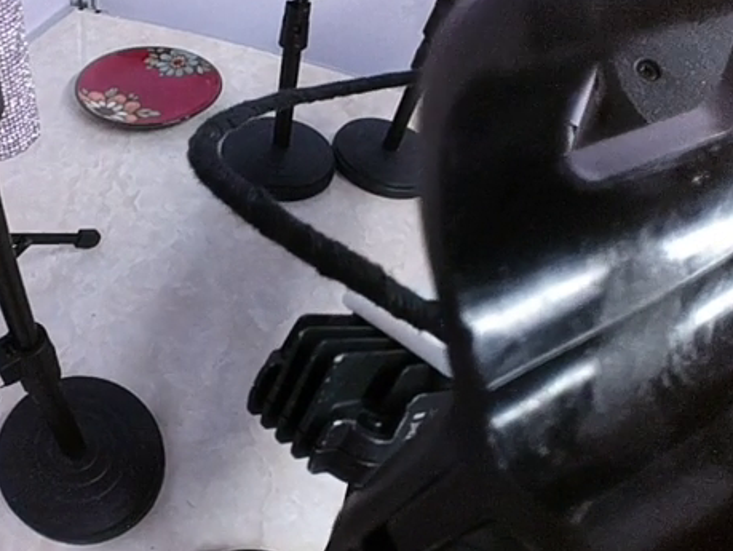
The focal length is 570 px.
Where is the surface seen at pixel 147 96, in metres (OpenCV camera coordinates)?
(-0.230, -0.192, 0.548)

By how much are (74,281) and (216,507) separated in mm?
206

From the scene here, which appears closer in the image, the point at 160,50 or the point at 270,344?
the point at 270,344

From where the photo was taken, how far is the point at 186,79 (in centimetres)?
58.0

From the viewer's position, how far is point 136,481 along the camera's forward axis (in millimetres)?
307

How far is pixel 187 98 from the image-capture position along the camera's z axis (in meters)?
0.557

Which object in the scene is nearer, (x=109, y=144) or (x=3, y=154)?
(x=3, y=154)

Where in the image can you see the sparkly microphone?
(8, 67)

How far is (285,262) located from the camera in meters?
0.463

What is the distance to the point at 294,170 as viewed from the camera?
51.8cm

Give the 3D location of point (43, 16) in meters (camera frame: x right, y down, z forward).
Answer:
(-0.434, -0.359, 0.628)

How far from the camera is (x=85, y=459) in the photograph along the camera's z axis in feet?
0.989

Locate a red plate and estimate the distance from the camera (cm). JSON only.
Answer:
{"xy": [149, 87], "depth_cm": 55.8}

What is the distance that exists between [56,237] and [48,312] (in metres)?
0.058

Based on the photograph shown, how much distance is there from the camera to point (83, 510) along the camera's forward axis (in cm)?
28.5

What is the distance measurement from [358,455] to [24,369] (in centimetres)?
17.6

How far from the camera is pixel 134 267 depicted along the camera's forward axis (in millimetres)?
420

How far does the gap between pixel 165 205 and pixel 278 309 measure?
144 millimetres

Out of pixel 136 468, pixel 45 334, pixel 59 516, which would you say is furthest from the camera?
pixel 136 468
